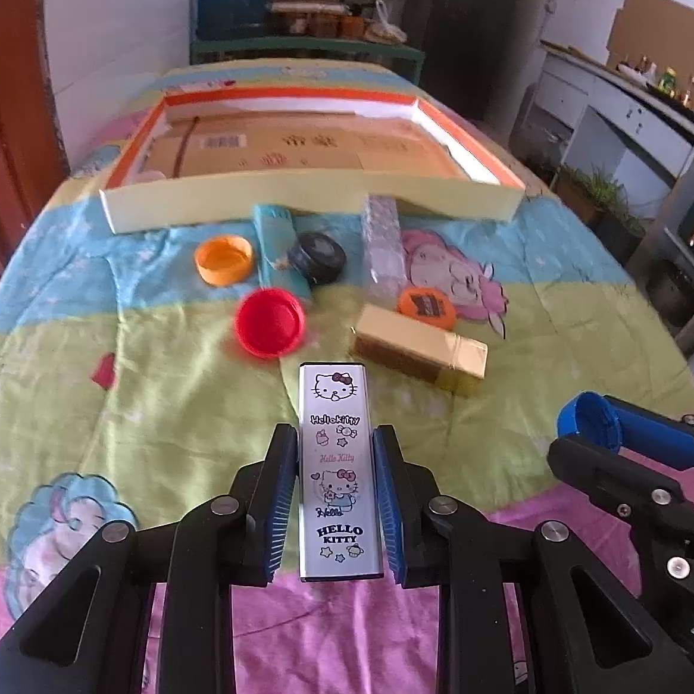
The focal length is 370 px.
**Question:** How wide does the red cap at (269, 317) measure?
**Answer:** 31mm

**Question:** Find the depth of the orange cap at (223, 258).
**Answer:** 188mm

**Question:** I'd like to know which is nearer the camera: the red cap at (269, 317) or the shallow orange-rimmed box tray at (471, 185).
**Answer:** The red cap

**Question:** From where this photo was taken, how far away is the white box at (338, 530)?
**Answer:** 104mm

